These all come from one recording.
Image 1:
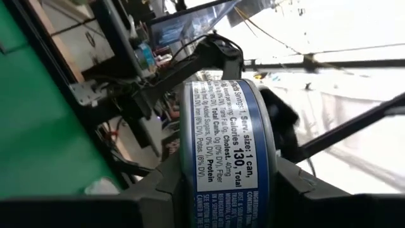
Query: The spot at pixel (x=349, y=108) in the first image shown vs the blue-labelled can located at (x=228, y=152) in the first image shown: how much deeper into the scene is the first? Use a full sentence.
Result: Behind the blue-labelled can located at (x=228, y=152) in the first image shown, at a greater camera distance, sits the spot at pixel (x=349, y=108) in the first image shown, by 2489mm.
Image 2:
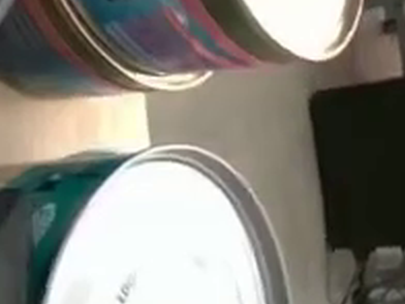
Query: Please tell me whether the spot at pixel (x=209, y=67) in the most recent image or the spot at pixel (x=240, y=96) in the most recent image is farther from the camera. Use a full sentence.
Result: Measured from the camera, the farther of the spot at pixel (x=209, y=67) in the most recent image and the spot at pixel (x=240, y=96) in the most recent image is the spot at pixel (x=240, y=96) in the most recent image.
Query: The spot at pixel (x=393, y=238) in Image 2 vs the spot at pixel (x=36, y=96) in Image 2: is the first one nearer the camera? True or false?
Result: false
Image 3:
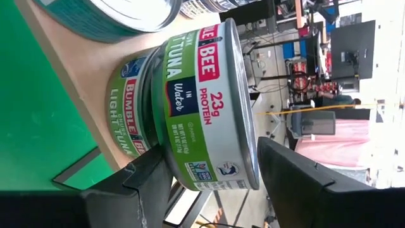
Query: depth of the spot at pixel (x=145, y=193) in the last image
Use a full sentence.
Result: The camera's distance to the spot at pixel (x=145, y=193) in the last image comes out to 62mm.
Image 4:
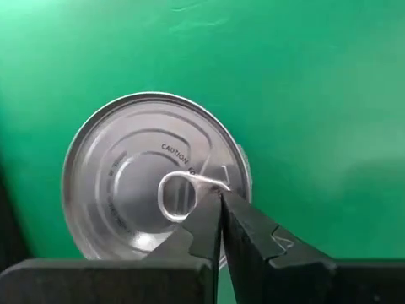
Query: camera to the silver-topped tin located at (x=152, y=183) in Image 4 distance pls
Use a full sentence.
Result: The depth of the silver-topped tin located at (x=152, y=183) in Image 4 is 113mm.
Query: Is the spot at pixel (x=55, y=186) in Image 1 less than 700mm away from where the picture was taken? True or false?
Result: true
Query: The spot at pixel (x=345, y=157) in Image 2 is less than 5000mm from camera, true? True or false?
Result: true
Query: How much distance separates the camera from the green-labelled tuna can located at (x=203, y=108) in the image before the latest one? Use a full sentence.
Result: The depth at the green-labelled tuna can located at (x=203, y=108) in the image before the latest one is 82mm.
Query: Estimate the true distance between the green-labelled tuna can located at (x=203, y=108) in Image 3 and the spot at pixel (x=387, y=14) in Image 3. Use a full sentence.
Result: The direct distance between the green-labelled tuna can located at (x=203, y=108) in Image 3 and the spot at pixel (x=387, y=14) in Image 3 works out to 4389mm.
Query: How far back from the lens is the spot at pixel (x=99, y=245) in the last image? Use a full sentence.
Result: Seen from the camera, the spot at pixel (x=99, y=245) in the last image lies at a depth of 116mm.
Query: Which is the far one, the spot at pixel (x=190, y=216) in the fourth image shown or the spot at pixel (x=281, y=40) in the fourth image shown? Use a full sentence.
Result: From the camera's viewpoint, the farther of the spot at pixel (x=190, y=216) in the fourth image shown and the spot at pixel (x=281, y=40) in the fourth image shown is the spot at pixel (x=281, y=40) in the fourth image shown.
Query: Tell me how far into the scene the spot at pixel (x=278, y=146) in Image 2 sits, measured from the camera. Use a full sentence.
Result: Seen from the camera, the spot at pixel (x=278, y=146) in Image 2 lies at a depth of 2356mm.
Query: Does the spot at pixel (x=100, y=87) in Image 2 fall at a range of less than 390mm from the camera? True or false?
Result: true
